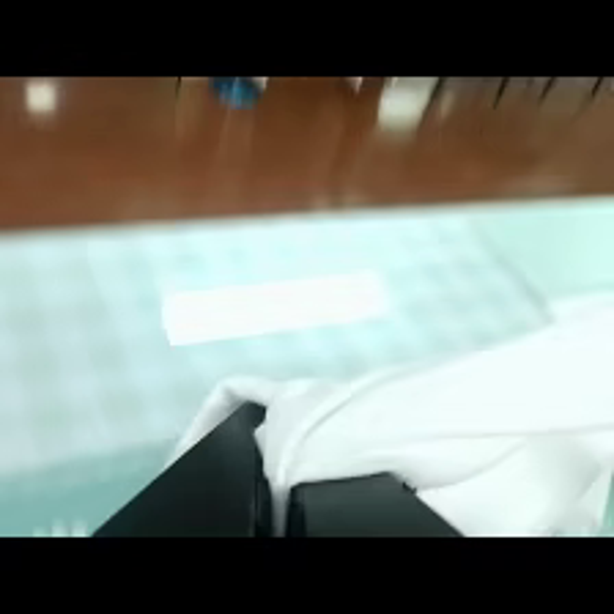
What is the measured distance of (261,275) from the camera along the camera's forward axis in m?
0.934

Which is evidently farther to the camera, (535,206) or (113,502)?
(535,206)

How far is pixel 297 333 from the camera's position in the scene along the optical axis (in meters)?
0.870

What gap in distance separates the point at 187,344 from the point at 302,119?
62.6 centimetres

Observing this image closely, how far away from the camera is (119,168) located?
1.011 meters

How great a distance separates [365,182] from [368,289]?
278mm

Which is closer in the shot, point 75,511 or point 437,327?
point 75,511

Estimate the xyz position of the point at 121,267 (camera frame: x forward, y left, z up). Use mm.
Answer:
(873, 217, 67)

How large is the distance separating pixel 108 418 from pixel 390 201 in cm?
65.3

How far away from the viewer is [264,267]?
94.7 centimetres

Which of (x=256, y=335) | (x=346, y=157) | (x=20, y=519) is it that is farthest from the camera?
(x=346, y=157)

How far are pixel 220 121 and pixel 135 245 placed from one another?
376 mm

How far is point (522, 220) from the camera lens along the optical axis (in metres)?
1.222

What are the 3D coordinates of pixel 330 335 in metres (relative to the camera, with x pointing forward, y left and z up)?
(0.883, -0.059, -0.024)

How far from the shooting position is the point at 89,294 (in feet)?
2.705

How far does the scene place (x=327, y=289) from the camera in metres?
0.949

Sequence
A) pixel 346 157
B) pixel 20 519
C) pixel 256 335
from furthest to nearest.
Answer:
pixel 346 157
pixel 256 335
pixel 20 519

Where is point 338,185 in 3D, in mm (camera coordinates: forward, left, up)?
(1137, -90, 229)

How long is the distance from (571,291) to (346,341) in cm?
46.2

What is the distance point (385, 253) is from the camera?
104.5cm

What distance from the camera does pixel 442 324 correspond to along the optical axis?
3.143 ft

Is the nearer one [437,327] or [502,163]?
[437,327]

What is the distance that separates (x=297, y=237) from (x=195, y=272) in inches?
7.54
